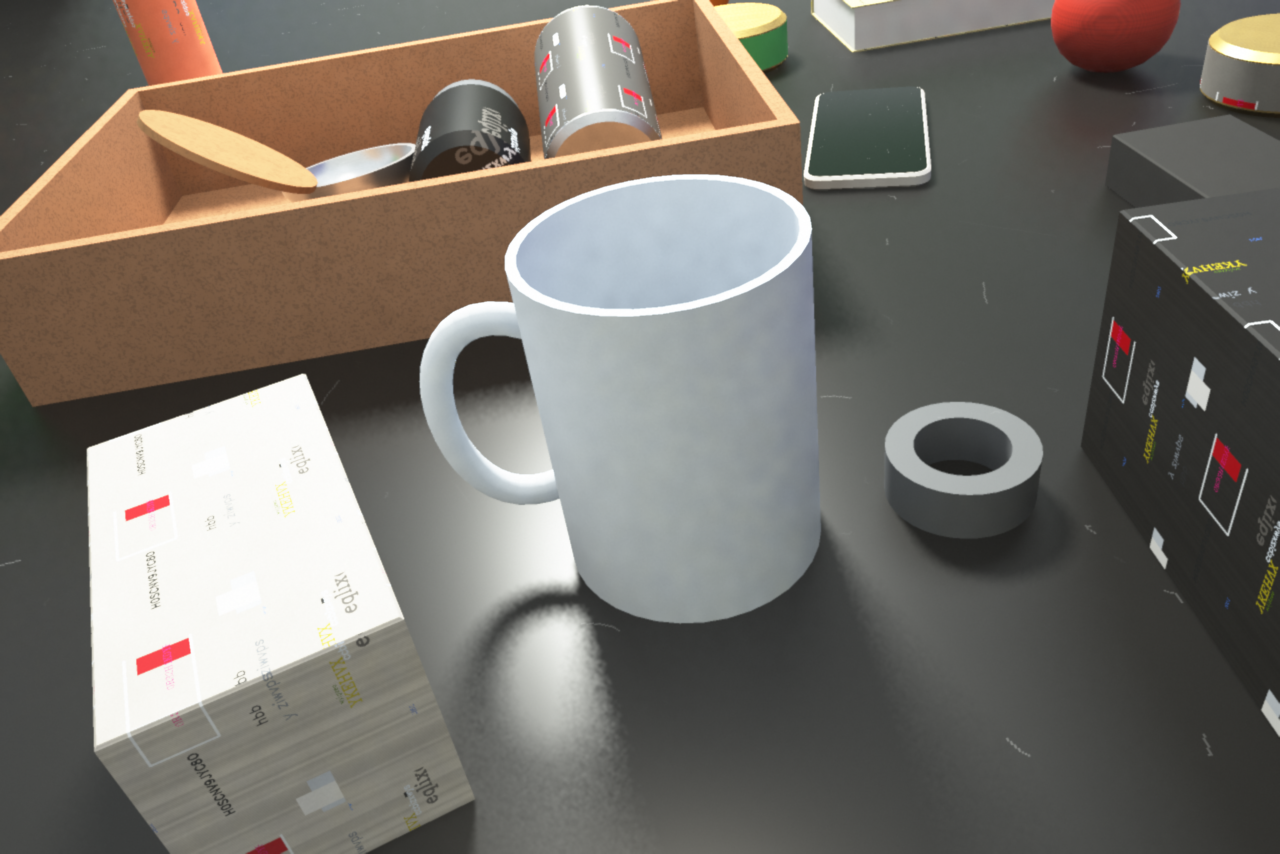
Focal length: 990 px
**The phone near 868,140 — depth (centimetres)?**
about 58.6 cm

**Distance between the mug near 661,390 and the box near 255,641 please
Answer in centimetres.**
about 11.5 cm

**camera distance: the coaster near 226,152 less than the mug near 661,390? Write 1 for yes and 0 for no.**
0

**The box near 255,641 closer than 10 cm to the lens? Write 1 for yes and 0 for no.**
0

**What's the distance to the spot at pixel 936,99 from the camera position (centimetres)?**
about 64.8 cm

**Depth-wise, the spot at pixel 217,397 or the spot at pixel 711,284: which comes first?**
the spot at pixel 711,284

